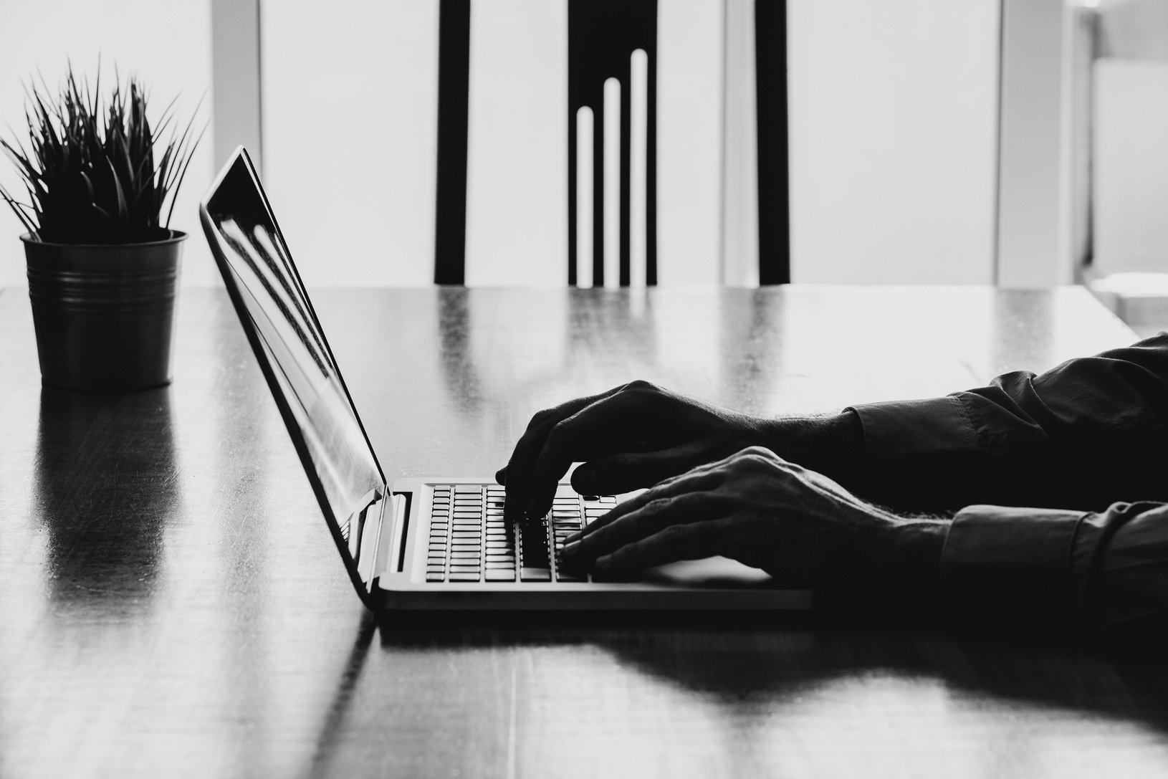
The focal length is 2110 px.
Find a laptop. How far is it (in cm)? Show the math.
Position in the image: (418, 510)
Edges: (198, 211), (801, 608)
Apparent size = √((801 − 198)² + (608 − 211)²) = 722 px
Actual size ≈ 37.8 cm
Depth = focal length × actual size / apparent size = 2110 × 37.8 / 722 = 110.5 cm
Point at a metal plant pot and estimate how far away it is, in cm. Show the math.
Position in the image: (104, 312)
Edges: (100, 389), (107, 246)
Apparent size = √((107 − 100)² + (389 − 246)²) = 143 px
Actual size ≈ 10.2 cm
Depth = focal length × actual size / apparent size = 2110 × 10.2 / 143 = 150.5 cm
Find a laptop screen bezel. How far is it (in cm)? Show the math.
Position in the image: (269, 367)
Edges: (223, 167), (370, 605)
Apparent size = √((370 − 223)² + (605 − 167)²) = 462 px
Actual size ≈ 22.0 cm
Depth = focal length × actual size / apparent size = 2110 × 22.0 / 462 = 100.5 cm
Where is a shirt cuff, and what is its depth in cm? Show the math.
Position in the image: (1010, 567)
Edges: (941, 563), (1070, 569)
Apparent size = √((1070 − 941)² + (569 − 563)²) = 129 px
Actual size ≈ 6.4 cm
Depth = focal length × actual size / apparent size = 2110 × 6.4 / 129 = 104.7 cm
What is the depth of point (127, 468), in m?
1.31
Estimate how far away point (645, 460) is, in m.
1.18
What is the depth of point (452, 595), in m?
1.06
